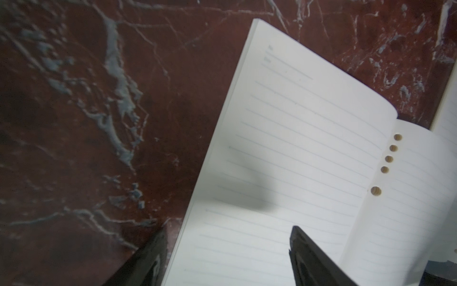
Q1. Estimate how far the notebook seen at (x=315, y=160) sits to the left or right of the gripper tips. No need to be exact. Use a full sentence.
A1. The off-center distance of the notebook seen at (x=315, y=160) from the gripper centerline is 7 cm right.

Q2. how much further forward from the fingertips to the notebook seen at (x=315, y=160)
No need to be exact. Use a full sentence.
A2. In the gripper's forward direction, the gap from the tips to the notebook seen at (x=315, y=160) measures 4 cm.

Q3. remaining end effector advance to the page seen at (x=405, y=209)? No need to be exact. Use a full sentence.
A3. The approach depth from the fingertips to the page seen at (x=405, y=209) is about 5 cm.

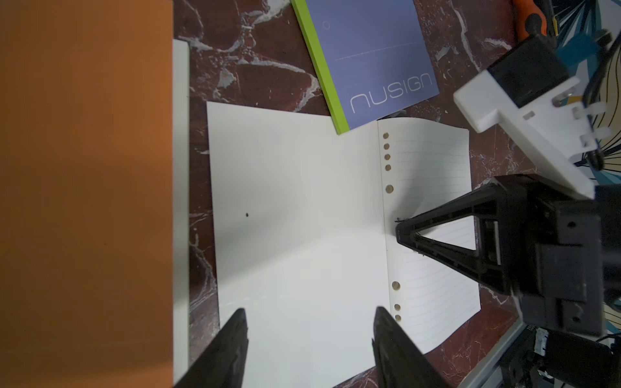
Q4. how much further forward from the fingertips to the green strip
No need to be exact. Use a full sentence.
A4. In the gripper's forward direction, the gap from the tips to the green strip measures 15 cm.

